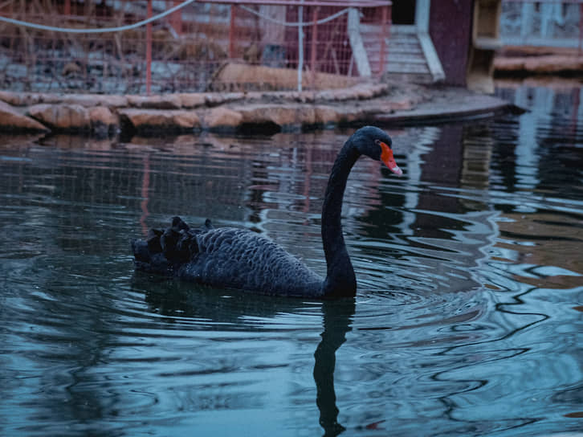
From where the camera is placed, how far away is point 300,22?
11.8 metres

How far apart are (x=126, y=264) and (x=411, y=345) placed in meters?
1.89

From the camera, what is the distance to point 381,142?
4.20 metres

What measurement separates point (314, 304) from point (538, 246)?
2017 mm

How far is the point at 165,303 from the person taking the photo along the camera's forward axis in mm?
4367

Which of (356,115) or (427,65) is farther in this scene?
(427,65)

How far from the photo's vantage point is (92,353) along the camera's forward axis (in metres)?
3.55

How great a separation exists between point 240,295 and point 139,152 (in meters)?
4.86

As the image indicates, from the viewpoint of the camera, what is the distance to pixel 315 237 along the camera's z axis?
574 centimetres

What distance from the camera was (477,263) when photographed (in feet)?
17.1

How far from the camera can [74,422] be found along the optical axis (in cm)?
291

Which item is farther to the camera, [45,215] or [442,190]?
[442,190]

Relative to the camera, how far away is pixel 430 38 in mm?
16453

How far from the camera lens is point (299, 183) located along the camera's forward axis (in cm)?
781

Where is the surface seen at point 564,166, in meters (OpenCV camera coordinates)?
(2.92, -0.55, 9.55)

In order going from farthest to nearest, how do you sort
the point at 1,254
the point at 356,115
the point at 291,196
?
the point at 356,115, the point at 291,196, the point at 1,254

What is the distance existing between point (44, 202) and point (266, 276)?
2493mm

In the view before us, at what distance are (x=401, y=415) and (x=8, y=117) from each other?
8.03 m

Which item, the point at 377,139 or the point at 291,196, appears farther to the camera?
the point at 291,196

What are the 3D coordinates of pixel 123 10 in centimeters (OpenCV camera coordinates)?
(-274, -339, 1453)

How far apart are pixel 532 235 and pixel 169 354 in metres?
3.31

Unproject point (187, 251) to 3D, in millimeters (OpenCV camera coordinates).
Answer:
(-551, 176, 4727)

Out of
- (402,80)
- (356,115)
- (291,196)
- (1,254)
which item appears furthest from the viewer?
(402,80)
